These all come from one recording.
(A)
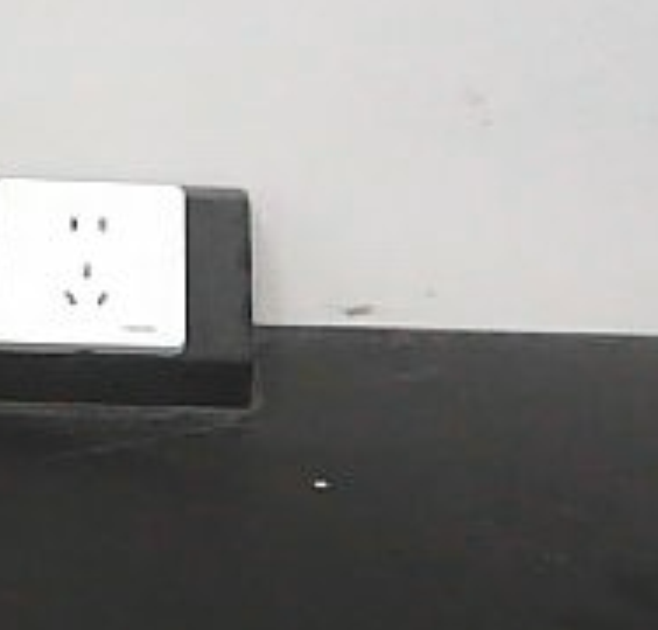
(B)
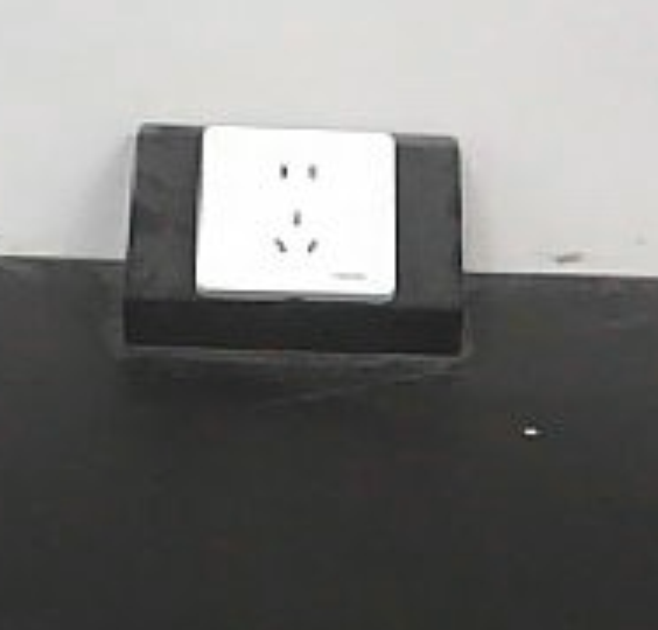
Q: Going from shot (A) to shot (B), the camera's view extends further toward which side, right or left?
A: left
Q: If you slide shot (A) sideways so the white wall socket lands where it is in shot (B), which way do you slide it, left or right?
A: right
